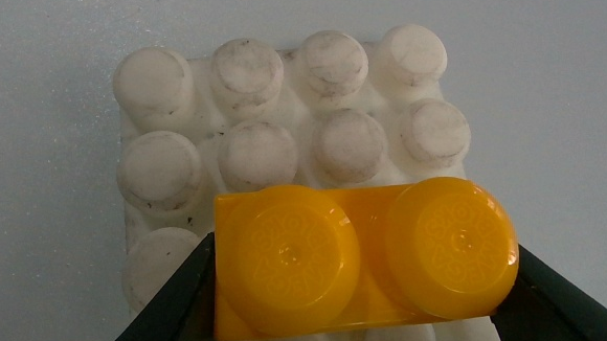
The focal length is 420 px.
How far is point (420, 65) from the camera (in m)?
0.146
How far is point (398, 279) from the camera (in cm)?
7.8
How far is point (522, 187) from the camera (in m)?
0.168
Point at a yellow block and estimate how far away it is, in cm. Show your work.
Position in the image: (312, 260)
Endpoints: (217, 267), (516, 240)
Size in pixels = sqrt((516 - 217)**2 + (267 - 240)**2) = 300 px
Actual size ~ 5.6 cm
Distance from the camera = focal length * actual size / size in pixels = 420 * 5.6 / 300 = 7.8 cm
